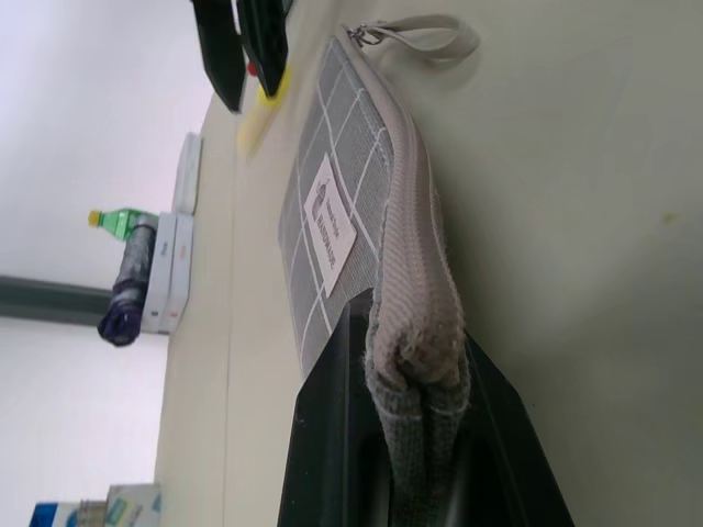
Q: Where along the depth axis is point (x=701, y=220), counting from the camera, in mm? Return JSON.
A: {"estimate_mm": 77}
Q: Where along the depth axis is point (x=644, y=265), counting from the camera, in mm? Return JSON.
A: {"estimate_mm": 84}
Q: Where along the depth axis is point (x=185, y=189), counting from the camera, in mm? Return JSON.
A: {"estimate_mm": 740}
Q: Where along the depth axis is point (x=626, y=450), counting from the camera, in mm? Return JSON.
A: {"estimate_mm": 80}
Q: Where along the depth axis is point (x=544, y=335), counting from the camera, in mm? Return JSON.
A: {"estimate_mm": 99}
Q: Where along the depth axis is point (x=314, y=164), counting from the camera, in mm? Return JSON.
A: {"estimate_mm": 171}
